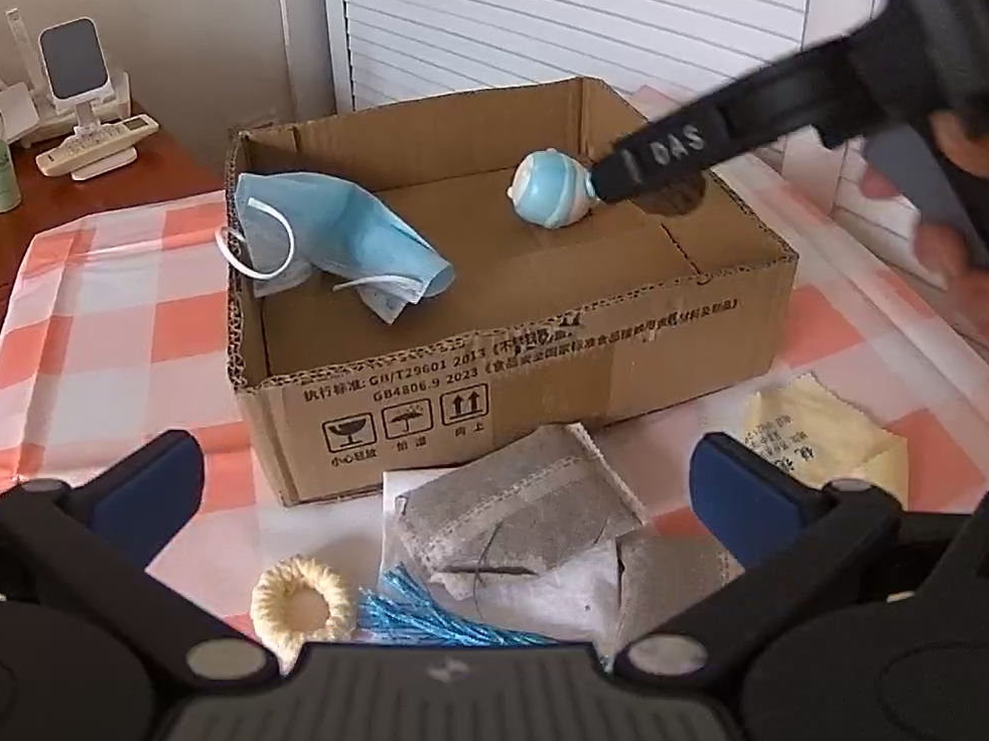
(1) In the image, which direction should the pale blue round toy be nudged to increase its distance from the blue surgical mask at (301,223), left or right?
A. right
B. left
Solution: A.
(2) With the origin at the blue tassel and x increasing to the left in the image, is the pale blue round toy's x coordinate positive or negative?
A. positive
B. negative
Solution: B.
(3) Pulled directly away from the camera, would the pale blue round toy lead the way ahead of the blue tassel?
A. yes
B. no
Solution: A.
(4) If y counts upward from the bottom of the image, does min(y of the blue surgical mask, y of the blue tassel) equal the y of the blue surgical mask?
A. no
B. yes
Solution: A.
